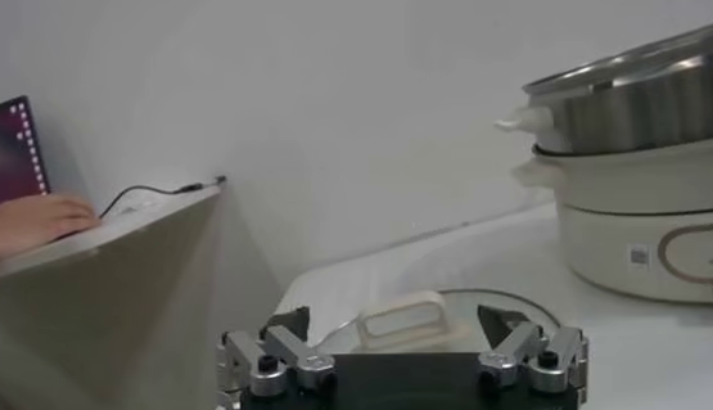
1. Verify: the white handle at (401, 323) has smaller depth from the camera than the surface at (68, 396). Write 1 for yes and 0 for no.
1
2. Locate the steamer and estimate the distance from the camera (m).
(677, 91), 0.306 m
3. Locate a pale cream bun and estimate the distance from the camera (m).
not in frame
